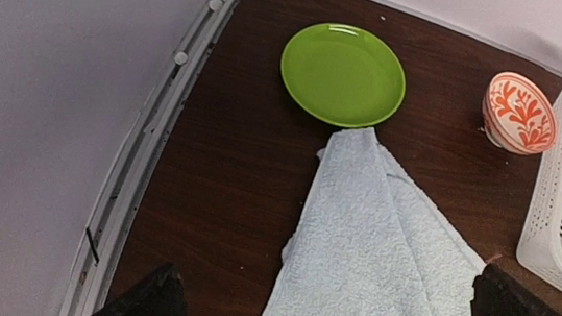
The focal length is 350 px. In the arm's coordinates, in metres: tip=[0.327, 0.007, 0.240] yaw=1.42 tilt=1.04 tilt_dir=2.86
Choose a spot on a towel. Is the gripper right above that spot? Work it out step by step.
Towel: pixel (377, 271)
Spot straight below the gripper: (275, 307)
Offset right in the image ≈ 0.088 m
Offset up in the image ≈ 0.033 m
Image right, in the arm's axes = (cos(yaw), sin(yaw)) = (cos(1.42), sin(1.42)) = (0.150, 0.989)
Image up, in the arm's axes = (-sin(yaw), cos(yaw)) = (-0.989, 0.150)
Move = offset right × image right + offset up × image up = 0.088 × (0.150, 0.989) + 0.033 × (-0.989, 0.150) = (-0.019, 0.092) m
Target = tip + move = (0.327, 0.007) + (-0.019, 0.092) = (0.308, 0.099) m
Distance to move = √((-0.019)² + 0.092²) = 0.094 m
Lined up (within 0.02 m)? 0.094 ≥ 0.02, so no
